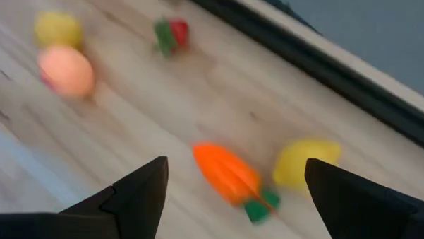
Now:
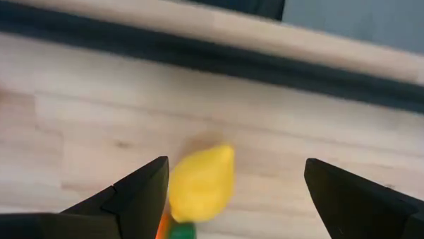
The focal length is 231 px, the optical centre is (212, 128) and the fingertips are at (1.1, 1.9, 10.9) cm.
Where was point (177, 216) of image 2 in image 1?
[279, 179]
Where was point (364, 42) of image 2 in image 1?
out of view
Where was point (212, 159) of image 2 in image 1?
[324, 145]
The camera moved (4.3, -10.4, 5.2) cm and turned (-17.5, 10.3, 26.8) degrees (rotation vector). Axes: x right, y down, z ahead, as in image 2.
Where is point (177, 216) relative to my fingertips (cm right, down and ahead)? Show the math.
Match in image 1: (279, 179)
Lens distortion: small
With the camera's turn undone = (279, 179) rotated by (17.5, -10.3, -26.8) degrees = (236, 85)
Parallax in y = 85 - 216 = -131 px
Pixels from centre = 85 - 128 = -43 px
Depth = (focal length * move down - pixels from centre * move ahead) / parallax = (231 * (-10.4) - (-43) * 5.2) / (-131) = (-2402.4 - (-223.6)) / (-131) = -2178.8 / (-131) = 16.6 cm
Right of the camera = (x - centre x) * depth / focal length = (177 - 212) * 16.6 / 231 = -2.5 cm
Down from the camera = (y - centre y) * depth / focal length = (216 - 128) * 16.6 / 231 = 6.3 cm
From the fingertips = (right, down, depth) - fingertips = (-2.5, 6.3, 16.6) - (1.1, 1.9, 10.9) = (-3.6, 4.4, 5.7) cm
Between the fingers? no
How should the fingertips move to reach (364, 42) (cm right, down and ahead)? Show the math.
Match in image 1: out of view, so can't triangulate
Depth ≈ 16.2 cm
Right of the camera ≈ 10.8 cm
Down from the camera ≈ -6.1 cm
From the fingertips = (right, down, depth) - fingertips = (10.8, -6.1, 16.2) - (1.1, 1.9, 10.9) = (9.7, -8.0, 5.3) cm
Between the fingers? no
